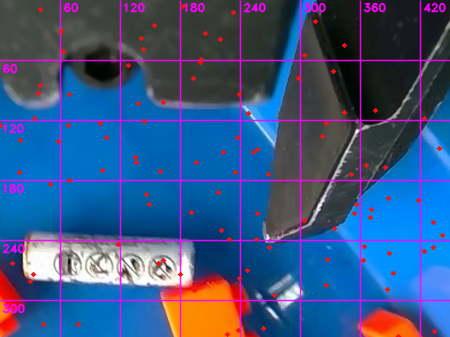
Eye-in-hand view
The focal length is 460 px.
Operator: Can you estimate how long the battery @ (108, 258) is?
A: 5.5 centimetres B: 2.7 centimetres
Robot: A
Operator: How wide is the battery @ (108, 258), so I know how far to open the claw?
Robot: 1.6 centimetres
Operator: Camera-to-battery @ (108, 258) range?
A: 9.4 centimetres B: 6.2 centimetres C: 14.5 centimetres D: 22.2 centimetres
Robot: C
